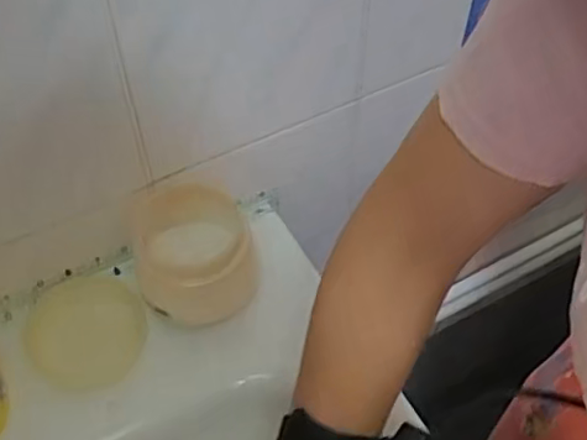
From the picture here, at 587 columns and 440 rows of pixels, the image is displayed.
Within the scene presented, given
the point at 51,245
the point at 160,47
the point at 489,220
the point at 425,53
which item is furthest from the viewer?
the point at 425,53

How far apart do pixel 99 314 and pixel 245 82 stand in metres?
0.22

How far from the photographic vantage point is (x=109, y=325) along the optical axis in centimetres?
57.3

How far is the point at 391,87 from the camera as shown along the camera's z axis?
0.63 m

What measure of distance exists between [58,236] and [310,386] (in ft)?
0.84

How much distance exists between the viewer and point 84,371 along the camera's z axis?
563mm

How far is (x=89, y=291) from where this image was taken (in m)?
0.57

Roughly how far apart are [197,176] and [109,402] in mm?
191

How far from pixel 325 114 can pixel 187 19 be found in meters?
0.18

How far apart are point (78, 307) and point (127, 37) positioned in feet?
0.77

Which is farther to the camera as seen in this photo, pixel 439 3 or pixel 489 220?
pixel 439 3

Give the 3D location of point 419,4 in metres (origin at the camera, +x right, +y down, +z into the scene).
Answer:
(0.101, -0.173, 0.565)

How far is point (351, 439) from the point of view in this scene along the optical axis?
0.40 m

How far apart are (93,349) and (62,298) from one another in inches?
1.93

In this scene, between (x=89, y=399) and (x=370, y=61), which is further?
(x=370, y=61)

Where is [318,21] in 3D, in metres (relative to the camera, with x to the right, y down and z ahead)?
(0.019, -0.152, 0.536)

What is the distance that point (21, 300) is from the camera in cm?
56.5

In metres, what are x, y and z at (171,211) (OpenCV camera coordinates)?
(-0.101, -0.007, 0.572)

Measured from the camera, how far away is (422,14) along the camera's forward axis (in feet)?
1.89

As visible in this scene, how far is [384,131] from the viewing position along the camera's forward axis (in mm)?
669

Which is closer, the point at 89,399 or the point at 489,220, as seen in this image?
the point at 489,220

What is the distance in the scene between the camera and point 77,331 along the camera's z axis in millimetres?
569

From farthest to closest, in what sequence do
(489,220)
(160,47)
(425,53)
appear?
(425,53), (160,47), (489,220)
